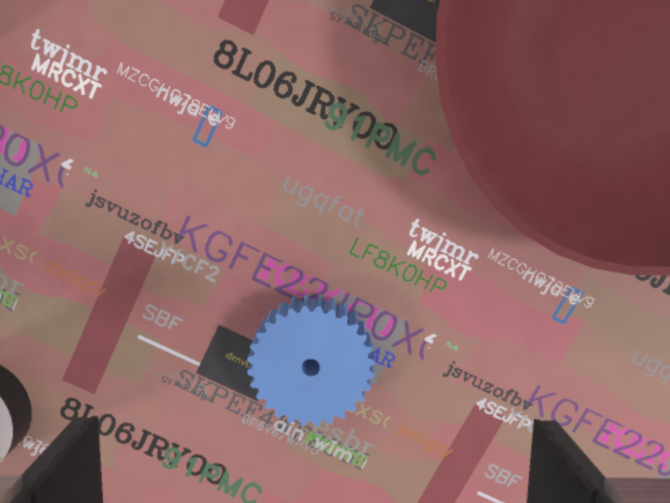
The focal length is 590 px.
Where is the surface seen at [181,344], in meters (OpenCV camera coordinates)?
(-0.062, 0.038, 0.239)

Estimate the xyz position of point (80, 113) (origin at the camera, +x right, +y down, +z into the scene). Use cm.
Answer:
(-9.6, -5.2, 22.2)

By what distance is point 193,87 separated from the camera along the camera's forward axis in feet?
0.72

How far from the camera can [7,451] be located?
23.2 cm

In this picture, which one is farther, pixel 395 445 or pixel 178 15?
pixel 395 445

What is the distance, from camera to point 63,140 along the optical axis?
0.22 m

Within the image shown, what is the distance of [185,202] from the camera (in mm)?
228

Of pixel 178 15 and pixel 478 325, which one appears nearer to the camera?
pixel 178 15

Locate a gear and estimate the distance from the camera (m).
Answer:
(309,378), 0.223 m

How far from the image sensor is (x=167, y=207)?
0.750ft

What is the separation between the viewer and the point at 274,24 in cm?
21.6

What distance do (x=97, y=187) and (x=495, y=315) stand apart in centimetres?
16.4

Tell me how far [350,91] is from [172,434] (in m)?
0.16

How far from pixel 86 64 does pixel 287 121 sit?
7.7 centimetres

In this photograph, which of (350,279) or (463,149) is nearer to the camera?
(463,149)

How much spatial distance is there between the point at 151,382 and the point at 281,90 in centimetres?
12.8

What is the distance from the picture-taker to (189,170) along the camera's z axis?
226 millimetres

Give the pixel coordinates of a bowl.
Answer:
[583, 113]

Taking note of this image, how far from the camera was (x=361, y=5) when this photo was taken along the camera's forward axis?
8.44 inches
